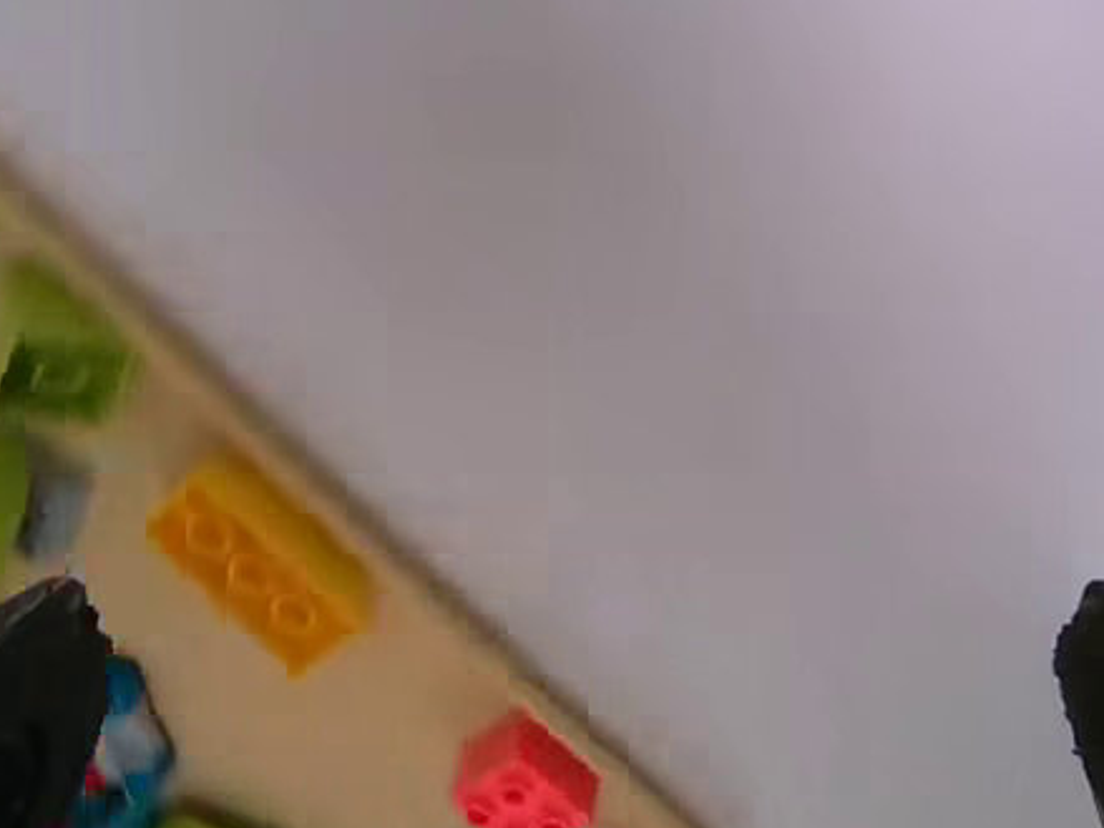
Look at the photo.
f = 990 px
[request] How wide should I open the fingers to get around the studded yellow-orange block seen at (265, 562)? Roughly is fine.
[reply] 37 mm
[request] How far into the scene is the small red block seen at (529, 786), counting from the camera? Roughly is fine.
[reply] 283 mm
[request] how long the studded yellow-orange block seen at (265, 562) in real life
Roughly is fine.
[reply] 61 mm
[request] Which one is closer to the lens, the wooden tray or the studded yellow-orange block seen at (265, 562), in this image?
[reply] the studded yellow-orange block
